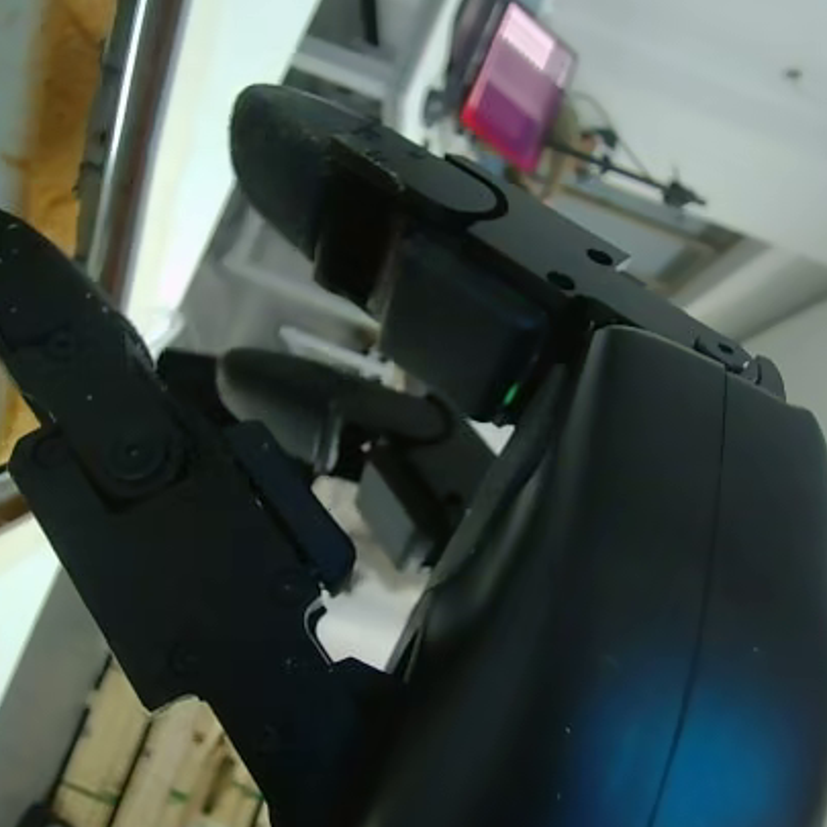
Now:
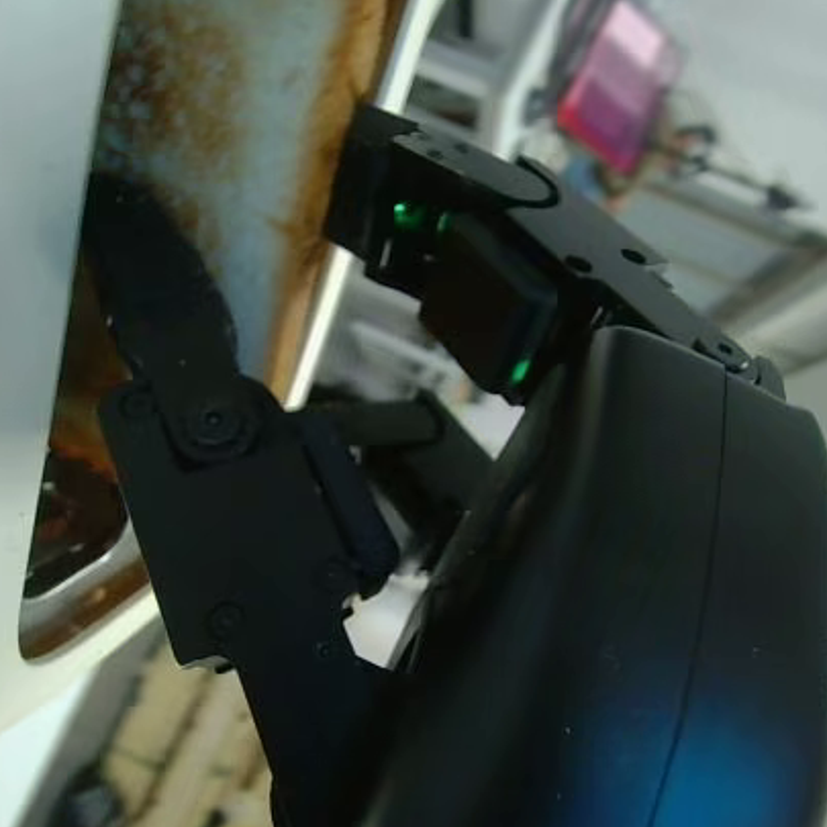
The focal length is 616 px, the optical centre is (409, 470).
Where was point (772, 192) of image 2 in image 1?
[672, 190]
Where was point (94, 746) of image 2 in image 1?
[45, 784]
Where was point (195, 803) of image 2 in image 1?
out of view
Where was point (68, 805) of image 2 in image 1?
out of view
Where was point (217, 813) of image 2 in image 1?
out of view
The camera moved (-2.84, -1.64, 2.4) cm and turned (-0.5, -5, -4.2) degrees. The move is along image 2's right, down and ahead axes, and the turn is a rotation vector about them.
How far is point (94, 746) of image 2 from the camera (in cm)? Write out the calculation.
Same point in image 1: (45, 784)
Lens distortion: small
Without the rotation = (45, 784) rotated by (0.5, 5, 4.2) degrees = (95, 739)
Shift in y = 739 − 746 = -7 px, too small to triangulate
Estimated depth ≈ 309.9 cm
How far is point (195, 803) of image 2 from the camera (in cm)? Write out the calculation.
Same point in image 1: out of view, so can't triangulate
Estimated depth ≈ 300.3 cm
